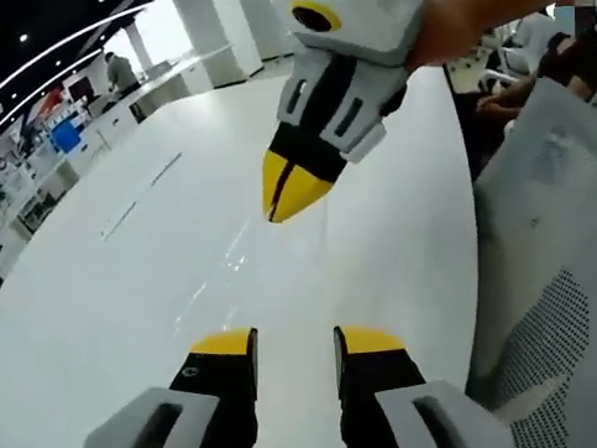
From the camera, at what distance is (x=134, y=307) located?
282 millimetres

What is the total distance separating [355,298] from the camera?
0.229 meters

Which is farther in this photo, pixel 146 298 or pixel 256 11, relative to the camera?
pixel 256 11

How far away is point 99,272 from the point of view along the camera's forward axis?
13.70 inches

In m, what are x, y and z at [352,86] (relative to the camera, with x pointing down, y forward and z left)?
(-0.084, 0.142, -0.034)

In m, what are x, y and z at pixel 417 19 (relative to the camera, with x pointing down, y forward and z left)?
(-0.107, 0.097, -0.064)

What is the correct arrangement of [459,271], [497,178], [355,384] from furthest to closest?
[497,178] > [459,271] > [355,384]

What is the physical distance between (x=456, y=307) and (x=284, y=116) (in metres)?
0.211

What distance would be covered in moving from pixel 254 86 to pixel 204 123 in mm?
254

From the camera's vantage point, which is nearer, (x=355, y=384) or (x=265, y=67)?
(x=355, y=384)

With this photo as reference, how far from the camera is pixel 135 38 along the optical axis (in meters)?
3.835

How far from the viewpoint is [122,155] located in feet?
2.402

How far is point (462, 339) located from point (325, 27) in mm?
242

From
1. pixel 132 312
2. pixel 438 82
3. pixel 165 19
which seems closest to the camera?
pixel 132 312

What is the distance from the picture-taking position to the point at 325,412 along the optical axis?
167 mm

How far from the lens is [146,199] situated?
458 millimetres

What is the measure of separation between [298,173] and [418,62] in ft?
0.375

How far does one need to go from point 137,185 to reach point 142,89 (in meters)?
3.106

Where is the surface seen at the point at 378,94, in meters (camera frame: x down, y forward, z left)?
(-0.075, 0.135, -0.047)

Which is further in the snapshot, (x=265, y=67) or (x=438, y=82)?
(x=265, y=67)

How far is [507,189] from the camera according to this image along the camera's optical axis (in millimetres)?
218

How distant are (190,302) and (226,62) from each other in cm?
443.3

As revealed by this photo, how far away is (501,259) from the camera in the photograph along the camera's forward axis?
0.204 meters
